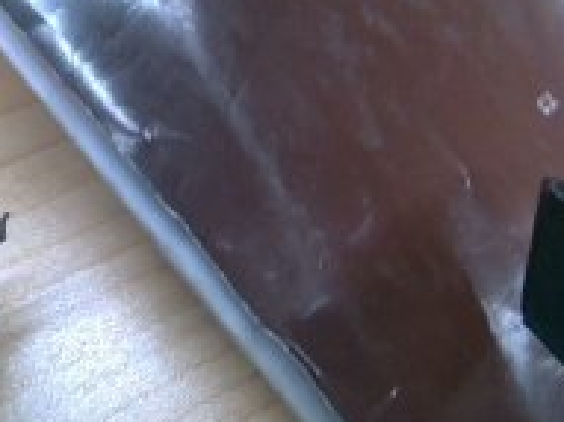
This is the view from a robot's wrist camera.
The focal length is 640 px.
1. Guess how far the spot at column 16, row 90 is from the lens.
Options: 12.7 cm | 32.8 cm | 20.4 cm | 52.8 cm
12.7 cm
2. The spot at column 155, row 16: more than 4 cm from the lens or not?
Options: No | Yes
Yes
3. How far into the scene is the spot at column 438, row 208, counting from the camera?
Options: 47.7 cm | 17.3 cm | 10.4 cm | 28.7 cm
10.4 cm
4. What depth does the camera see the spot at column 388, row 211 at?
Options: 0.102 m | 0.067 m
0.102 m
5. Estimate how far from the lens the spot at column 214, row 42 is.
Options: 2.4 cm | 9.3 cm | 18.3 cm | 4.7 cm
9.3 cm
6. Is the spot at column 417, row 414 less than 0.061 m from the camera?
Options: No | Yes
No
